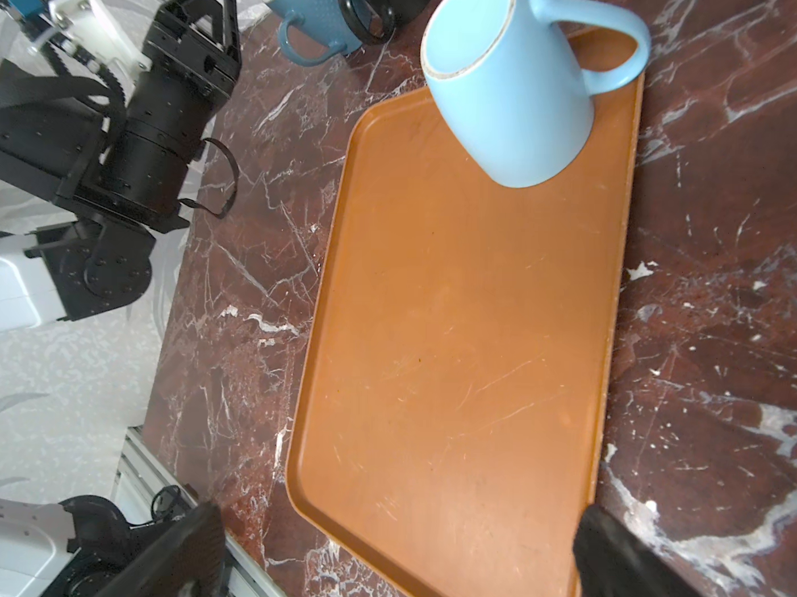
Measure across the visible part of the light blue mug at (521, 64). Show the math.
Real span ≈ 11.8 cm
Opposite edges: (441, 2), (594, 120)
Span in pixels = √((594 - 441)² + (120 - 2)²) = 193 px
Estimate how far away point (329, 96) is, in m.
0.478
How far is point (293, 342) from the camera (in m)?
0.432
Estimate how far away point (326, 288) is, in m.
0.397
